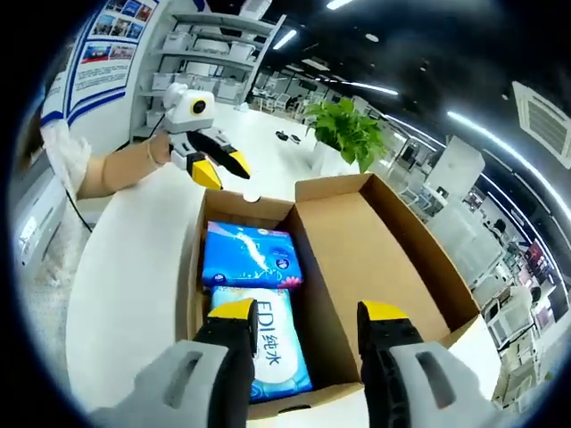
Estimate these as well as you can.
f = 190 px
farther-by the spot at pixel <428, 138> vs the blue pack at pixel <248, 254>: 388.3 centimetres.
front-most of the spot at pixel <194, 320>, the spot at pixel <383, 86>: The spot at pixel <194, 320>.
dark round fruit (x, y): Not in view.
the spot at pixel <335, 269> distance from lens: 23.3 centimetres.
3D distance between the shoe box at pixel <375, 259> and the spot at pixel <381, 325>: 18.6 centimetres.
